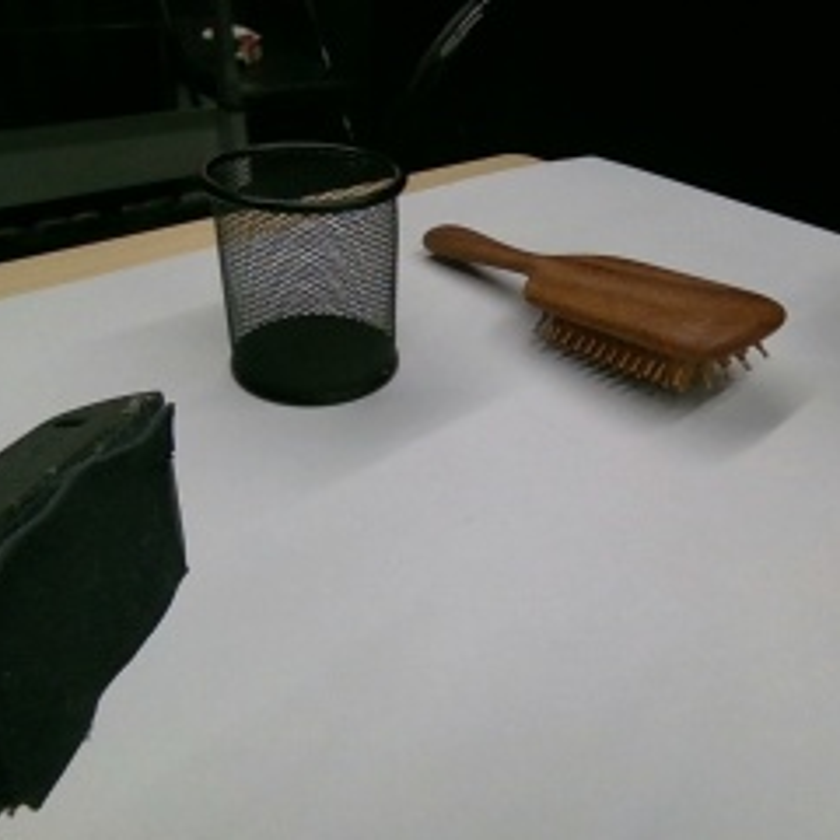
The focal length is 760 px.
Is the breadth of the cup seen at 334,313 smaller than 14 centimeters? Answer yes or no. Yes
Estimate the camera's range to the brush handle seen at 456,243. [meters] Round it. 0.48 meters
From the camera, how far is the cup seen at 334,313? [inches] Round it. 13 inches
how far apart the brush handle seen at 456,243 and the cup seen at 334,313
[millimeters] 167 millimeters
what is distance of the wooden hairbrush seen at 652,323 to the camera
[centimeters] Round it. 37 centimeters
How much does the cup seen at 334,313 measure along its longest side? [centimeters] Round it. 13 centimeters
